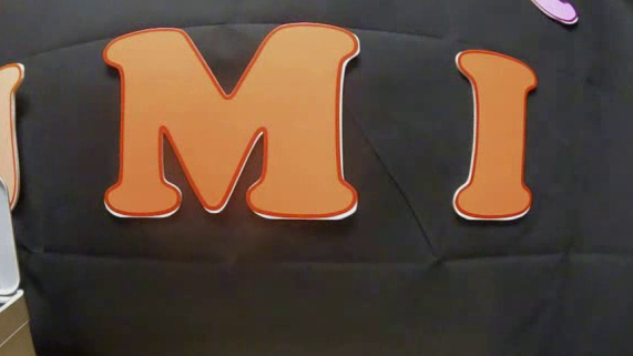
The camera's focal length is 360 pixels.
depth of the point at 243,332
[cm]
59
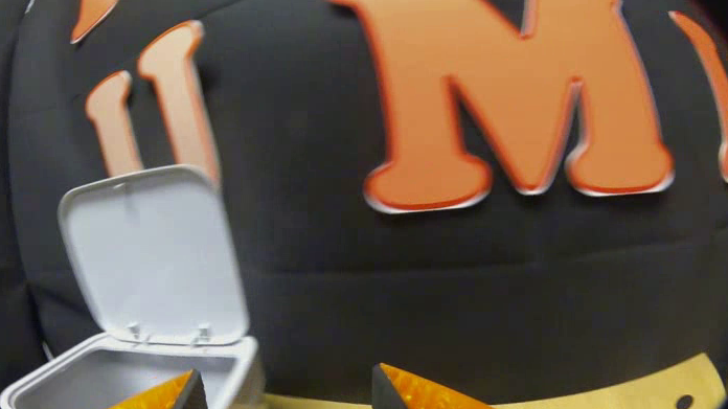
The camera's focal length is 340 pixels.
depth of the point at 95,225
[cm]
32
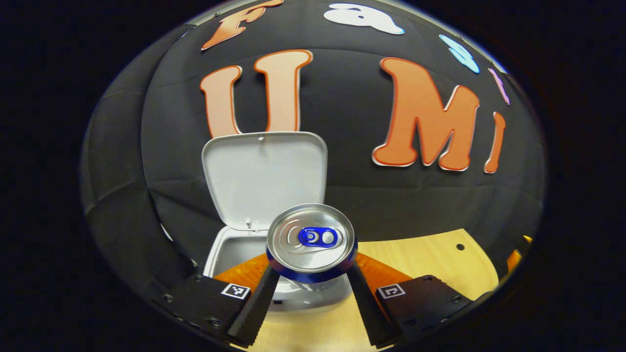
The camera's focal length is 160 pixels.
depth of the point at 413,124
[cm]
27
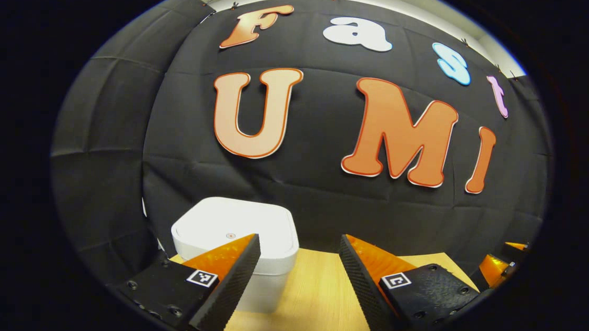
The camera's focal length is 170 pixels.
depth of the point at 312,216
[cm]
47
